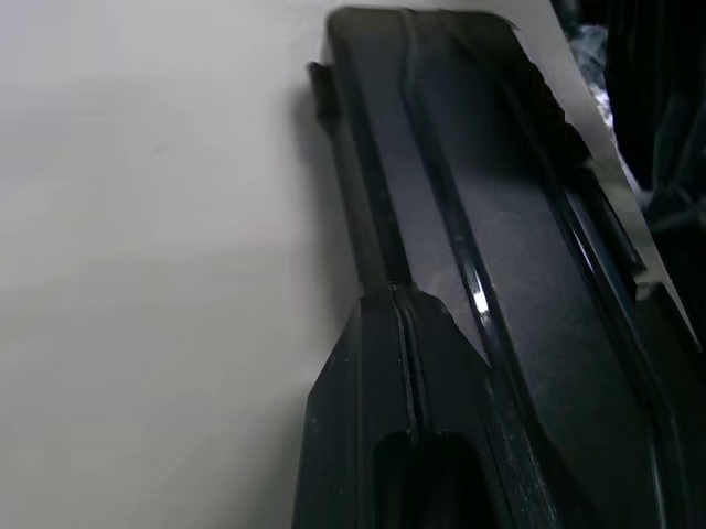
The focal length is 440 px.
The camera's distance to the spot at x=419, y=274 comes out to 10.5 centimetres.
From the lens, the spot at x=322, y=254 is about 13.6 centimetres away.
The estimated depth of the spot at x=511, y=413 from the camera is 6.1 centimetres.
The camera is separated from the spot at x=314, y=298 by 12.9 centimetres.
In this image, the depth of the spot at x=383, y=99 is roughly 13.4 centimetres.
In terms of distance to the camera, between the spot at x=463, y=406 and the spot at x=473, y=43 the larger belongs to the spot at x=473, y=43.
